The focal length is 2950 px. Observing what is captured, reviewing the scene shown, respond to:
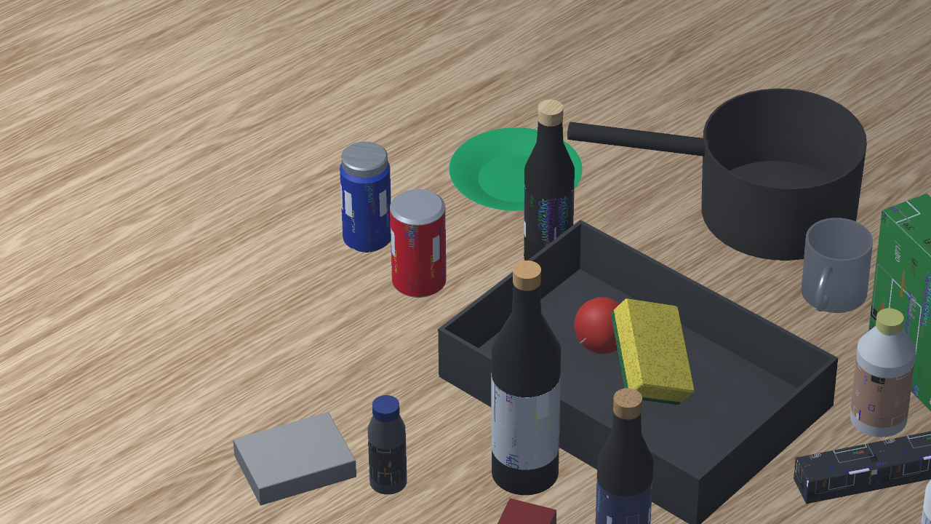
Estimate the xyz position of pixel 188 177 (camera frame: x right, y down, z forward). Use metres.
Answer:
(-0.352, -0.108, 3.751)

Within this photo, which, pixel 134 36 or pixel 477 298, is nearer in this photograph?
pixel 477 298

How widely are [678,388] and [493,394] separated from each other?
0.836ft

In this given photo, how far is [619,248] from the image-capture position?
11.594 ft

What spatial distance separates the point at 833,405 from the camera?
3.422 metres

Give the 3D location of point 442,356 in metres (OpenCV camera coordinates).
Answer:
(-0.027, 0.110, 3.439)

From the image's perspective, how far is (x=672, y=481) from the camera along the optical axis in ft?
10.695

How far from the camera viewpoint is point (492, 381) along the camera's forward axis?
324.0 cm

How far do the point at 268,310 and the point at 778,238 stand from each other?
62.6 centimetres

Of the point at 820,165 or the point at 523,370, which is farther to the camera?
the point at 820,165

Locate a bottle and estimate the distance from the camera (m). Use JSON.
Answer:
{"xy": [625, 466], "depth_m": 3.130}

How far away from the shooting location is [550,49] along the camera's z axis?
155.68 inches

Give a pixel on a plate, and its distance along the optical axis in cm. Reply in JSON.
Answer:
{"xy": [498, 167], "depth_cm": 375.7}

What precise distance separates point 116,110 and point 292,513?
784 millimetres

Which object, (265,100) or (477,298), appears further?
(265,100)

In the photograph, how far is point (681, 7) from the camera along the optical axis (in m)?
4.024

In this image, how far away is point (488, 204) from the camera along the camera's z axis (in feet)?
12.070

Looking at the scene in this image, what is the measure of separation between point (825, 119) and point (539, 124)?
419 millimetres

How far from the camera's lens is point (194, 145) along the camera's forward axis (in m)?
3.800
